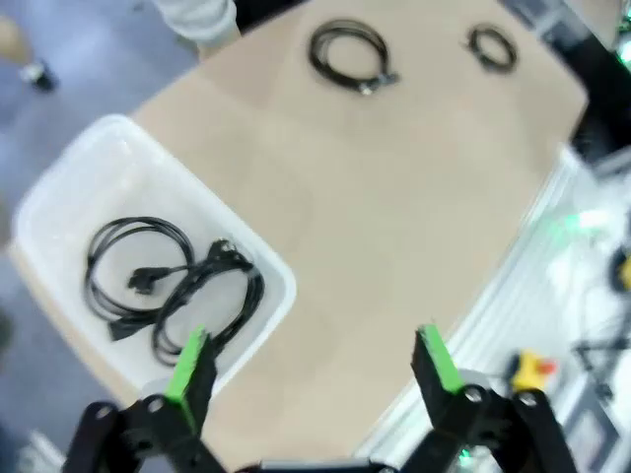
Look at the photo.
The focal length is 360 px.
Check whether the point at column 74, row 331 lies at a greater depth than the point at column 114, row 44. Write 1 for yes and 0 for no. 0
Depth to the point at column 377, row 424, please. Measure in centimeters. 47.2
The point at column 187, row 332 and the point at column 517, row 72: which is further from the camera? point at column 517, row 72
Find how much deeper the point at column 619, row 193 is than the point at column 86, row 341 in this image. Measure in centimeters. 21.9
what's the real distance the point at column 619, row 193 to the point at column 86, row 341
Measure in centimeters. 113.2
